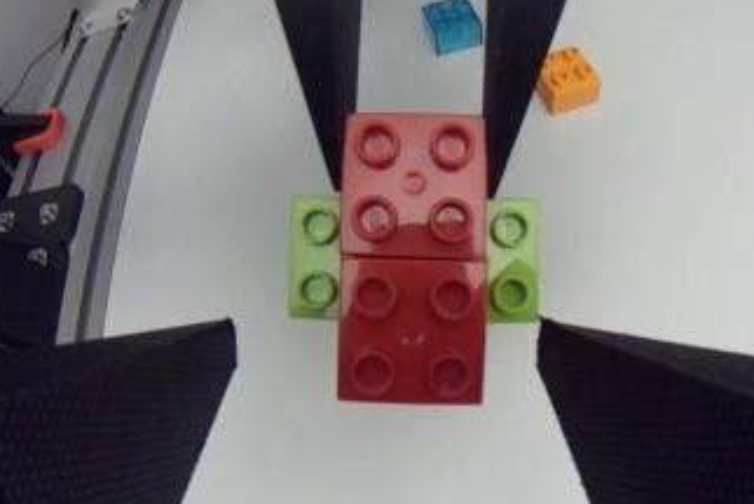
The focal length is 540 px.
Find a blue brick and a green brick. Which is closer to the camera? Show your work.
Blue brick: pixel (453, 26), depth ≈ 32.1 cm
Green brick: pixel (312, 209), depth ≈ 12.2 cm
Compare the depths: 12.2 < 32.1
Closer to the camera: green brick
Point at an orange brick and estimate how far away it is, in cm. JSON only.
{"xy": [567, 78], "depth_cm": 28.1}
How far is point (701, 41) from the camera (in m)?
0.312
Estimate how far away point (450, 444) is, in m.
0.213
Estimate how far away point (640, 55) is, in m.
0.312
